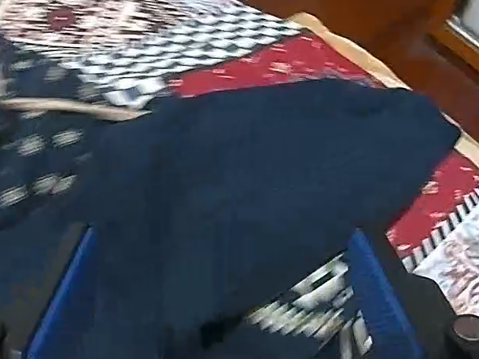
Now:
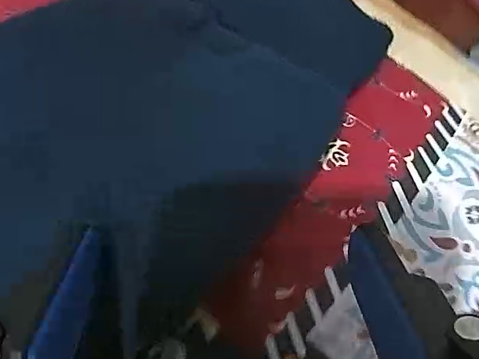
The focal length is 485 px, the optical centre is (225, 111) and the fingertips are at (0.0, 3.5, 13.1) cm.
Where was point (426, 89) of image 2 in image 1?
[475, 167]
